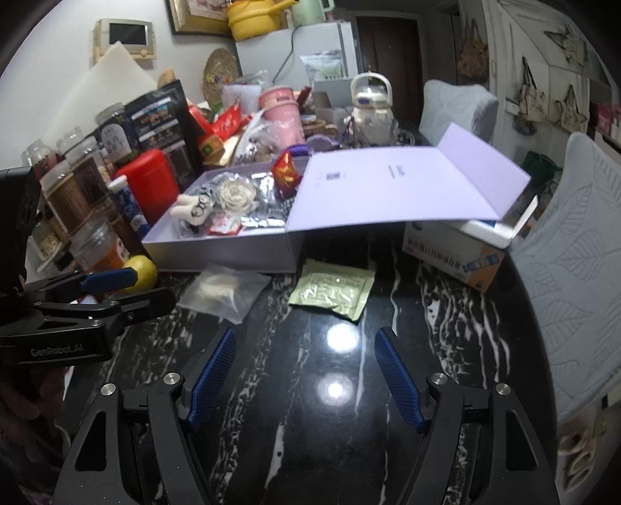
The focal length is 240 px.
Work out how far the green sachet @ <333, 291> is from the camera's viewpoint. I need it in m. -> About 0.241 metres.
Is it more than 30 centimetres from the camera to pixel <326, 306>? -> No.
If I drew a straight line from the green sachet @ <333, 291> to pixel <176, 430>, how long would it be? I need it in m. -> About 0.202 metres.
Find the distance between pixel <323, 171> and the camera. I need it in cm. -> About 31.9 centimetres.
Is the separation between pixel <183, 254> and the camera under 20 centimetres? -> No.
